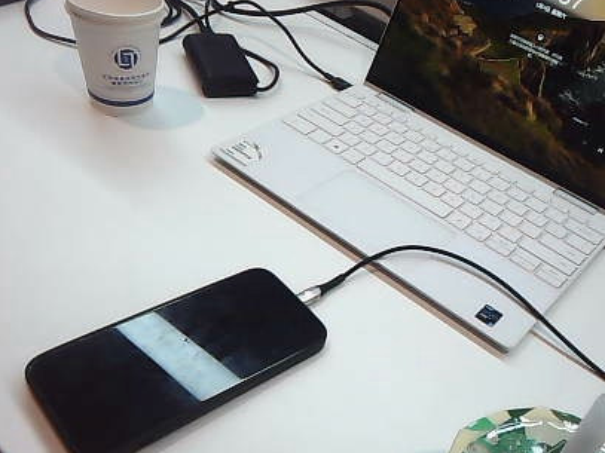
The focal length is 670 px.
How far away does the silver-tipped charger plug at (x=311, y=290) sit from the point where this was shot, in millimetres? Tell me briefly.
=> I'd say 465 mm.
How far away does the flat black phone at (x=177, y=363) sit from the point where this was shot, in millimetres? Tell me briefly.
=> I'd say 395 mm.
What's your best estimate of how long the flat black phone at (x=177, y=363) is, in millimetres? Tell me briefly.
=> It comes to about 161 mm.
